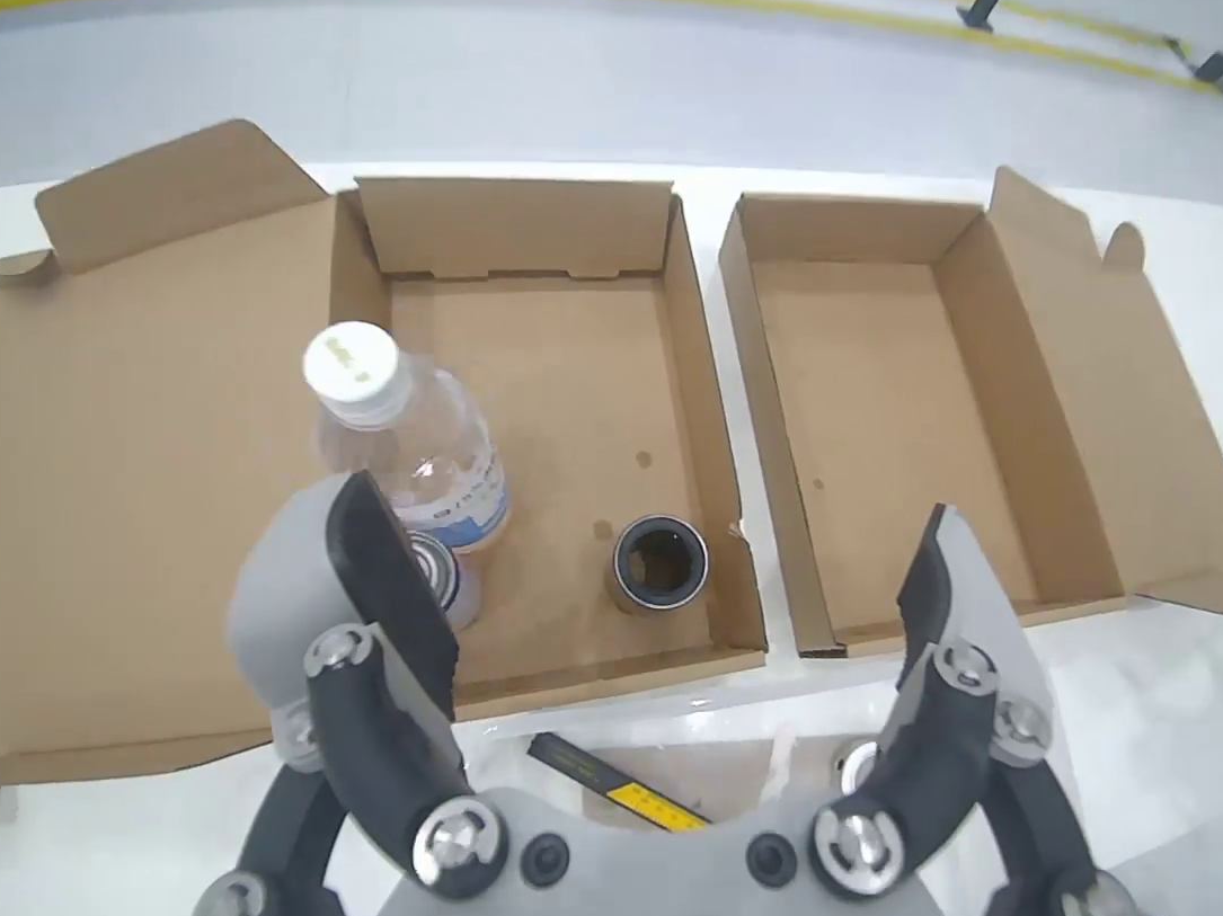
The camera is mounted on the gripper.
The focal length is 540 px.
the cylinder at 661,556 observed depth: 12.1 in
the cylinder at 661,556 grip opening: 2.1 in
